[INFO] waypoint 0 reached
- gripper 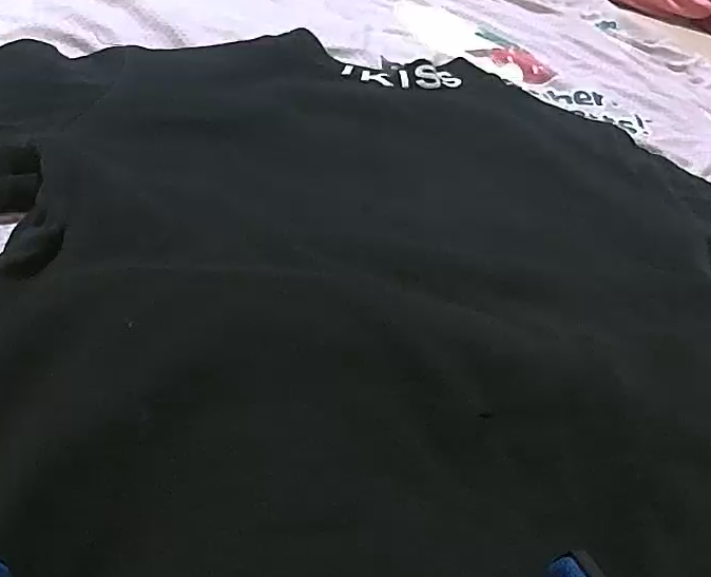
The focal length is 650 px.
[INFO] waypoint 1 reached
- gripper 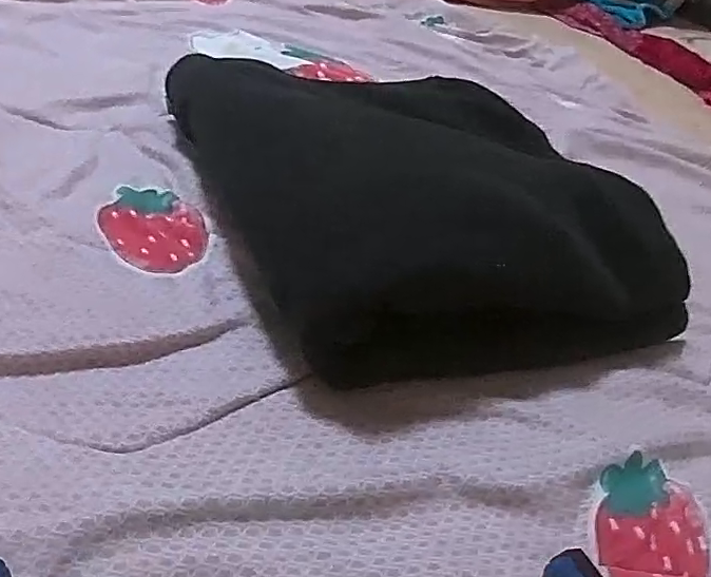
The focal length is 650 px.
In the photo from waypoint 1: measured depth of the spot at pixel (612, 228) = 27.4 centimeters.
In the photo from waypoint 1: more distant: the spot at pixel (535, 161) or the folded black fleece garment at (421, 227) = The spot at pixel (535, 161).
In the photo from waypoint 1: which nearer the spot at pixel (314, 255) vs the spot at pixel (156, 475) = The spot at pixel (156, 475).
